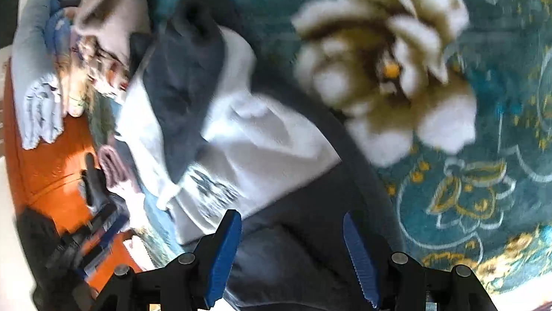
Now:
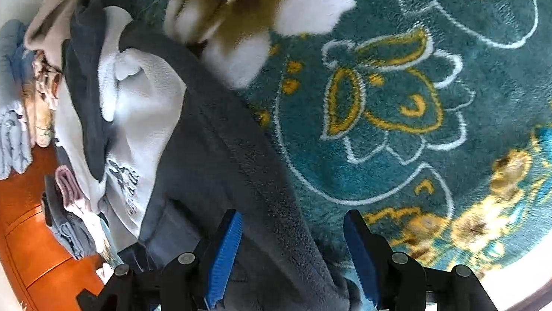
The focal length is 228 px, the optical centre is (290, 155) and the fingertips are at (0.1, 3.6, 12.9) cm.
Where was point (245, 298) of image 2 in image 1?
[338, 299]
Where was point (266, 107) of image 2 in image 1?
[395, 183]
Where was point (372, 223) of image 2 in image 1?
[435, 259]
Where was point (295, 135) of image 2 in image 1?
[409, 206]
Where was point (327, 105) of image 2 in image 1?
[436, 194]
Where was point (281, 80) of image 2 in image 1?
[411, 170]
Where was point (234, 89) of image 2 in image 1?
[372, 164]
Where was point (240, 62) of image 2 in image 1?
[382, 146]
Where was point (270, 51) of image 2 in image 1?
[410, 149]
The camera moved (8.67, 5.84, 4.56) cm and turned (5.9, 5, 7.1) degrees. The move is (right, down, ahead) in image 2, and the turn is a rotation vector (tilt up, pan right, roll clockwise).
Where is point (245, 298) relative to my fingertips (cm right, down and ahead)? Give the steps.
Match in image 1: (338, 299)
Lens distortion: too large to triangulate
Depth ≈ 15.2 cm
Right of the camera ≈ -3.5 cm
Down from the camera ≈ 11.3 cm
Offset = (right, down, depth) - fingertips = (-3.5, 11.3, 15.2) - (0.1, 3.6, 12.9) = (-3.6, 7.7, 2.3) cm
Is that point where the fingertips would close? no
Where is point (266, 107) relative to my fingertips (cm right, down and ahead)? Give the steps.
Match in image 1: (395, 183)
Lens distortion: too large to triangulate
Depth ≈ 12.7 cm
Right of the camera = (x - centre x) × depth / focal length = (266 - 290) × 12.7 / 228 = -1.3 cm
Down from the camera = (y - centre y) × depth / focal length = (107 - 155) × 12.7 / 228 = -2.7 cm
Offset = (right, down, depth) - fingertips = (-1.3, -2.7, 12.7) - (0.1, 3.6, 12.9) = (-1.4, -6.3, -0.2) cm
Is that point where the fingertips would close? no
